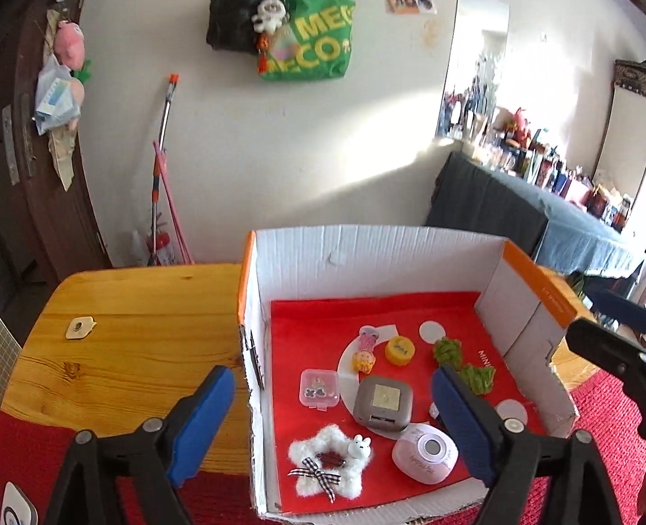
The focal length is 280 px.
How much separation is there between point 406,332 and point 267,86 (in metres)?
1.09

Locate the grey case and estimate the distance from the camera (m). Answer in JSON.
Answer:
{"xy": [383, 403], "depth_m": 0.209}

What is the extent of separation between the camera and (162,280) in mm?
349

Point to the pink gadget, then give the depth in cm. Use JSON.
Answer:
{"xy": [425, 452], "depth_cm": 16.0}

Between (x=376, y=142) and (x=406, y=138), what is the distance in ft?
0.45

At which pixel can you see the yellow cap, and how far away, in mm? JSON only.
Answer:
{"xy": [400, 351], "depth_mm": 264}

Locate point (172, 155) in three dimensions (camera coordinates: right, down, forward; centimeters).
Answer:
(-68.0, -50.3, 107.2)

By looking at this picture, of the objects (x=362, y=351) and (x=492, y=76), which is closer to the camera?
(x=362, y=351)

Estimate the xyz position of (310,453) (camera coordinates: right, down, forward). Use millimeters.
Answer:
(-11, 142, 174)

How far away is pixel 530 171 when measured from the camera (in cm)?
102.0

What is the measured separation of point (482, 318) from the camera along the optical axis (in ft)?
1.03

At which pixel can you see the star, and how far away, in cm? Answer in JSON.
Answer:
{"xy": [330, 461], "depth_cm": 17.1}

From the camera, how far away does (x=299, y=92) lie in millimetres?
987

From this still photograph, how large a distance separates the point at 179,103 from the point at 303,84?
20.80 inches

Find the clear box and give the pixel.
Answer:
[319, 389]

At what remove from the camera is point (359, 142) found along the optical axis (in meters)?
1.12

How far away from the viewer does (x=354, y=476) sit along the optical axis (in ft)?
0.52

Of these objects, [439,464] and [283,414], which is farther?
[283,414]

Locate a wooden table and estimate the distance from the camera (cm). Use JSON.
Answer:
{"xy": [142, 323], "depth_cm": 28.3}

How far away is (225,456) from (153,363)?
0.423ft

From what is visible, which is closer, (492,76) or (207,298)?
(207,298)

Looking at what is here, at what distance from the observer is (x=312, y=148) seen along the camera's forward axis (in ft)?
3.71

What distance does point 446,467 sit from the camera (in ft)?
0.50
